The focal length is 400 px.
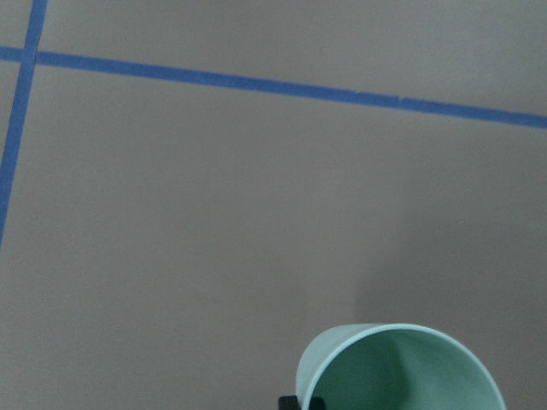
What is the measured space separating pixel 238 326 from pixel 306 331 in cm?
4.4

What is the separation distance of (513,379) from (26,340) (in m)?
0.314

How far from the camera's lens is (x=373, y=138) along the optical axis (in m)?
0.272

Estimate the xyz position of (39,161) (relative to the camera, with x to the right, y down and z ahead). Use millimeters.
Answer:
(-150, -29, 255)

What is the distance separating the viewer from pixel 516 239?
0.893 feet

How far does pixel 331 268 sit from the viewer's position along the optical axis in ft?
0.855

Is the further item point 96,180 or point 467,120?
point 467,120

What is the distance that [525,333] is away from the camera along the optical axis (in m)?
0.266

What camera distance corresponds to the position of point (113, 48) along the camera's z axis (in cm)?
26.6

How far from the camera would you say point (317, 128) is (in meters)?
0.270

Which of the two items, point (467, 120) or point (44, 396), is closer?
point (44, 396)

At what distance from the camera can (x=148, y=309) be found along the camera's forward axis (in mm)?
250

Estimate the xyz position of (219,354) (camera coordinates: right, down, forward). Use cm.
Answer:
(-3.4, 9.4, 25.0)

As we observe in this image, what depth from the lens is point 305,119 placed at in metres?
0.271

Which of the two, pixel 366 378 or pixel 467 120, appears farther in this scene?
pixel 467 120

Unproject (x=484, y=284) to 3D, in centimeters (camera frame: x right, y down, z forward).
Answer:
(14.2, 5.2, 26.7)

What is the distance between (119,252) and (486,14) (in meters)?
0.307

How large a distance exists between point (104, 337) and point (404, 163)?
0.741 ft

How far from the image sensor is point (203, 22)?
27.2 centimetres

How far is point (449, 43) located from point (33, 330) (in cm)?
33.8

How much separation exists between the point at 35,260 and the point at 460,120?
0.297 meters
